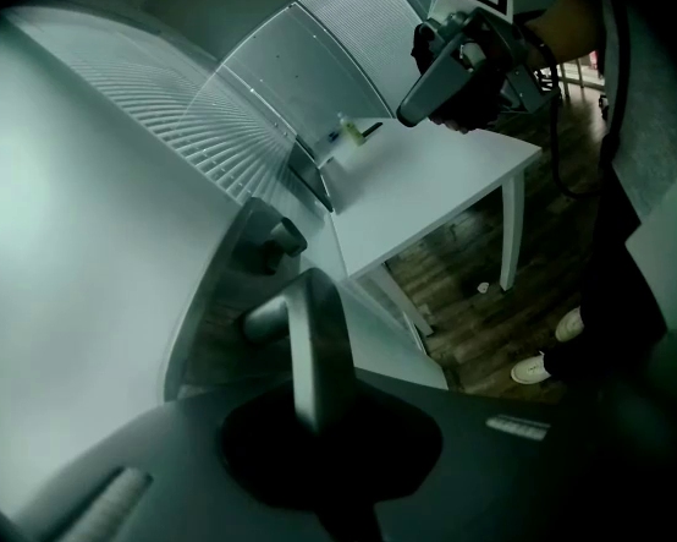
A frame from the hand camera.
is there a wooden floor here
yes
